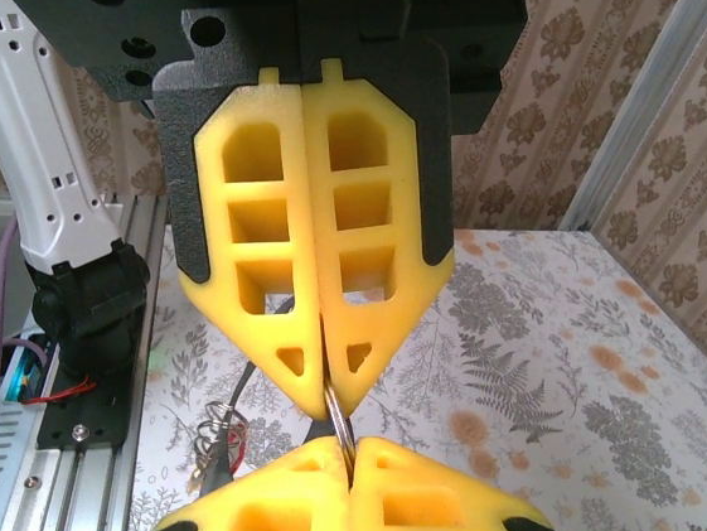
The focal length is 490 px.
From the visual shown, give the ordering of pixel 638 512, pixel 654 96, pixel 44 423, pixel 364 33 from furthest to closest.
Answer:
1. pixel 654 96
2. pixel 638 512
3. pixel 44 423
4. pixel 364 33

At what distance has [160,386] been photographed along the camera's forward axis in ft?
1.582

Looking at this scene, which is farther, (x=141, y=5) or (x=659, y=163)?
(x=659, y=163)

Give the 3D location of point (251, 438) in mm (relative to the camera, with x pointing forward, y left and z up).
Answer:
(455, 96, -162)

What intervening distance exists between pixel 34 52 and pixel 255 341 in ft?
1.130

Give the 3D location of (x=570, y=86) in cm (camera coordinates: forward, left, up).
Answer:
(76.6, -33.4, 27.6)

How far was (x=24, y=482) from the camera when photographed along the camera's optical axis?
388 mm

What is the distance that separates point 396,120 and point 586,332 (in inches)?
25.80

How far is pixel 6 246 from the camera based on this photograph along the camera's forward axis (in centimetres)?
38.1

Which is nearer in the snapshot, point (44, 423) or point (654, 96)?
point (44, 423)

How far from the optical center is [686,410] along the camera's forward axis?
1.897 feet

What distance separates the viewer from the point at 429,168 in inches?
3.55

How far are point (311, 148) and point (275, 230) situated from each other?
0.019 m

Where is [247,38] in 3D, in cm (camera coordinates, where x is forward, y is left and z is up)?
(8.8, 1.9, 4.1)

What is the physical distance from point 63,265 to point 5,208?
36.9 cm

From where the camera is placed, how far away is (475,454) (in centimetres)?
48.3

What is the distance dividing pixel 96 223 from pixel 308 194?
1.177 feet

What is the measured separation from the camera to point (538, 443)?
19.97 inches

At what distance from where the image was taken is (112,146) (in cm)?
67.4

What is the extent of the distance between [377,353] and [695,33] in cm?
86.2

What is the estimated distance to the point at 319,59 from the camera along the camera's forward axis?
87 millimetres

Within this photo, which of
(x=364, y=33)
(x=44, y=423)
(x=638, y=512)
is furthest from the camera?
(x=638, y=512)

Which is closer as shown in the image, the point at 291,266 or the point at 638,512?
the point at 291,266
